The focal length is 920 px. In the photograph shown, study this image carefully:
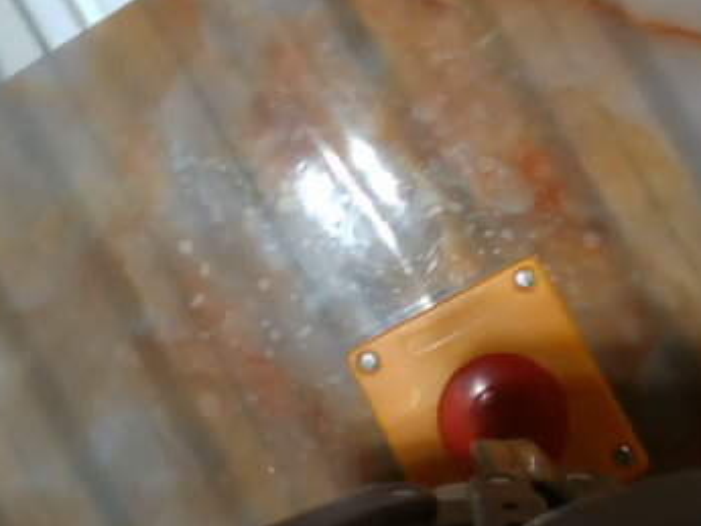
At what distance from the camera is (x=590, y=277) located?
0.363 m

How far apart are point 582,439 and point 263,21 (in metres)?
0.205

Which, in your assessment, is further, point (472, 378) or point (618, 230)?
point (618, 230)

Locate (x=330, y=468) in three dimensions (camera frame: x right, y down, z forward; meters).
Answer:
(-0.008, 0.082, 0.368)

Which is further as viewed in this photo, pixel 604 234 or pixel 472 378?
pixel 604 234

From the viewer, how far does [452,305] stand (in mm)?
303

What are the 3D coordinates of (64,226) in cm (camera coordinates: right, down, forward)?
(-11.7, -1.5, 37.6)

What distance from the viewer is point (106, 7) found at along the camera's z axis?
1.240ft

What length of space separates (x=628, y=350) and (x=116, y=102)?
0.749 feet

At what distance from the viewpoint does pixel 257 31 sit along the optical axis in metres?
0.372

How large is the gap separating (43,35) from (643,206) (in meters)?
0.253

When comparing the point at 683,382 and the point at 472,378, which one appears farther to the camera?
the point at 683,382

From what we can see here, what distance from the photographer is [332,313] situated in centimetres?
36.9

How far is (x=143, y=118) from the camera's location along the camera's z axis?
1.229 feet

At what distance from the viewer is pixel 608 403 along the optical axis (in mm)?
298

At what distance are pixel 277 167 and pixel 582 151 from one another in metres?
0.122

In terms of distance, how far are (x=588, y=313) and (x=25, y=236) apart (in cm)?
22.9

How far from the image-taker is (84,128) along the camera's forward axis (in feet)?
1.233

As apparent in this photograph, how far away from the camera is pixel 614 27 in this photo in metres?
0.364

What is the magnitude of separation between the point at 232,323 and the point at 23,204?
0.099 metres

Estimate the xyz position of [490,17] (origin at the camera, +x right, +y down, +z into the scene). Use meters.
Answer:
(0.056, -0.099, 0.367)
